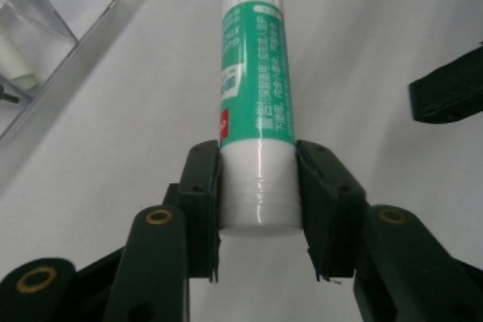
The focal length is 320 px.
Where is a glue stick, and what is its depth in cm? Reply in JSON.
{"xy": [261, 211], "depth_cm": 7.5}
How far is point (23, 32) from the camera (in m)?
0.183
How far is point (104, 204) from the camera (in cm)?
15.5
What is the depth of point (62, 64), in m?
0.177
